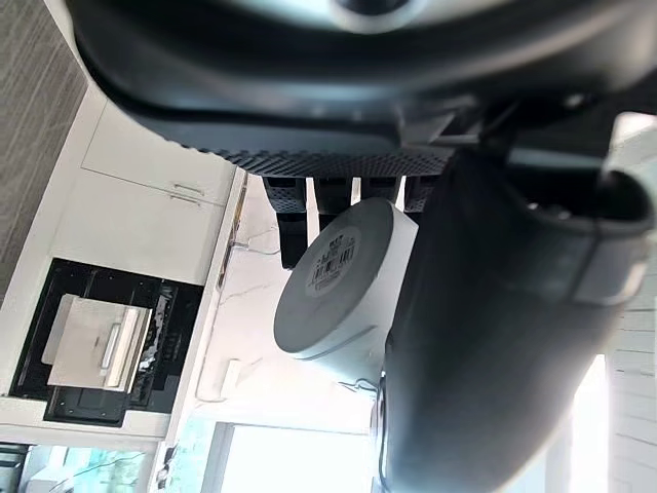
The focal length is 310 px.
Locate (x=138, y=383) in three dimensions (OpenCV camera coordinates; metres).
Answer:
(-0.888, 0.531, 1.333)

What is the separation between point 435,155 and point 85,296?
169.0cm

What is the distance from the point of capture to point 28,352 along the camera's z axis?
4.050 ft

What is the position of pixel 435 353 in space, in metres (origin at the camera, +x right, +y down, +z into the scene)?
(0.017, 0.017, 0.056)

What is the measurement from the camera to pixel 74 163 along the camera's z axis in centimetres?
137.0

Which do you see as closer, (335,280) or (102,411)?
(335,280)

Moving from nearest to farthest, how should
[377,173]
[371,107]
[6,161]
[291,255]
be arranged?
[371,107] < [377,173] < [291,255] < [6,161]

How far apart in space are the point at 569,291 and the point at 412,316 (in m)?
0.026

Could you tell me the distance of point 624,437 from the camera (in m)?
1.479

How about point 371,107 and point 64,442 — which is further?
point 64,442

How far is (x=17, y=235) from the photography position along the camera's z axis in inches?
51.29

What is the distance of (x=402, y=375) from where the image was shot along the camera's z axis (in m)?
0.065

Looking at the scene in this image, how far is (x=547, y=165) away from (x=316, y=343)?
0.073m

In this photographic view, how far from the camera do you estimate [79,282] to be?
4.325 ft

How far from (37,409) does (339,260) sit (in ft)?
5.705

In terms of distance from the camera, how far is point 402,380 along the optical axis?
0.065 meters

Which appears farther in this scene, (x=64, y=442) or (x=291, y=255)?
(x=64, y=442)

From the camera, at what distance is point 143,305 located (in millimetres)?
1384

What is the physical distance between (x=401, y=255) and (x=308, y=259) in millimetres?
52

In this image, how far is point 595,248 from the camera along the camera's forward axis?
40mm

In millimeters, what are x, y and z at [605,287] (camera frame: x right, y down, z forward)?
(36, 4, 42)

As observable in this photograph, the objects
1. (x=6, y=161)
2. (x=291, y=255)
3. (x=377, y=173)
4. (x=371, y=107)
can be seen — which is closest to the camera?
(x=371, y=107)
